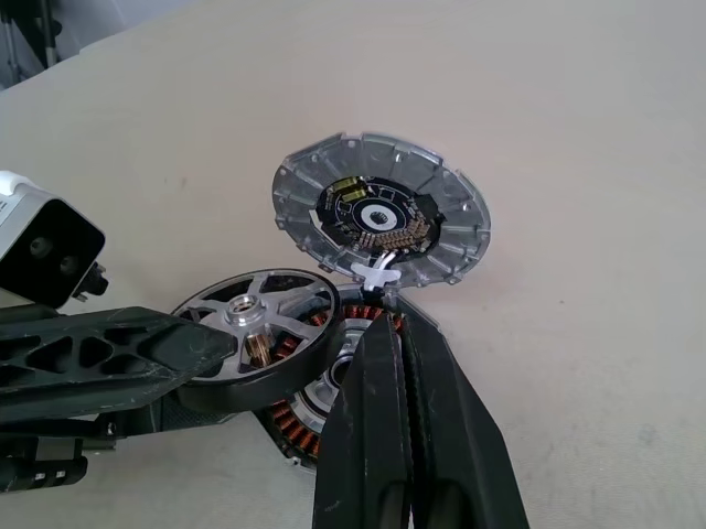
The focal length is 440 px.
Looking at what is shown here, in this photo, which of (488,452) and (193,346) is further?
(193,346)

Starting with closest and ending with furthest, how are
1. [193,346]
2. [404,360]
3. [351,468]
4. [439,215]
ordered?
[351,468], [404,360], [193,346], [439,215]

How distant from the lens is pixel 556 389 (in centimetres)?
19.5

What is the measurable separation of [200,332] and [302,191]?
0.231ft

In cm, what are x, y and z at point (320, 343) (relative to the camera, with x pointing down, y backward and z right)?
(2.9, -15.5, -1.0)

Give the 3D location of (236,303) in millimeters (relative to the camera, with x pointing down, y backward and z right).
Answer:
(17, -174, -45)

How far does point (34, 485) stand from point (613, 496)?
0.208 meters

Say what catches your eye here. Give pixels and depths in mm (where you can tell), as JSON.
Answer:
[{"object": "motor housing", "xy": [320, 414]}, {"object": "spoked rotor", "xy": [260, 332], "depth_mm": 161}, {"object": "round grey ribbed metal lid", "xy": [378, 213], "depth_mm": 166}]

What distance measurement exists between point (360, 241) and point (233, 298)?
59 mm

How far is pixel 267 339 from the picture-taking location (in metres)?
0.160

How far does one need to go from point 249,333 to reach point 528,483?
0.124 meters

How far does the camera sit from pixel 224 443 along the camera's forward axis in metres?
0.198

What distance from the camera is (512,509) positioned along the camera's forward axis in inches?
2.25

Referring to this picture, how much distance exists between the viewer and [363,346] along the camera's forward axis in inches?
3.16

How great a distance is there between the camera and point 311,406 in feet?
0.550

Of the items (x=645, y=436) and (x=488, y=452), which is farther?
(x=645, y=436)

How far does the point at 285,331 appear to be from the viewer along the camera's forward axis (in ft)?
0.531

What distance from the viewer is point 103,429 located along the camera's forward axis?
162 millimetres
